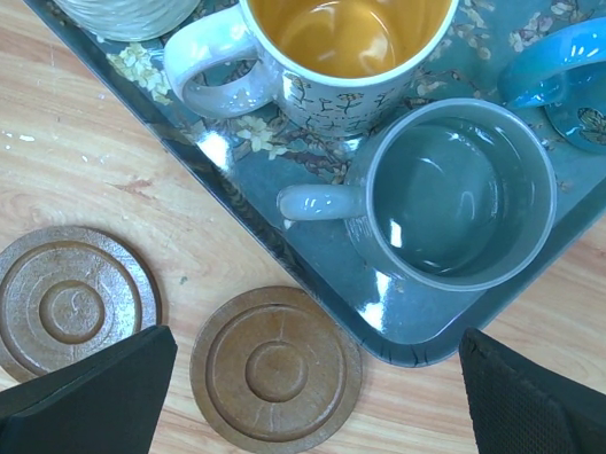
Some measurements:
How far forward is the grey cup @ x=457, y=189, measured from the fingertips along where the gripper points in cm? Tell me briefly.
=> About 16.0 cm along the axis.
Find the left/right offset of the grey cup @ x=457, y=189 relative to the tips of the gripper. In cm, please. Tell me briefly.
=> Maybe 8.5 cm to the right.
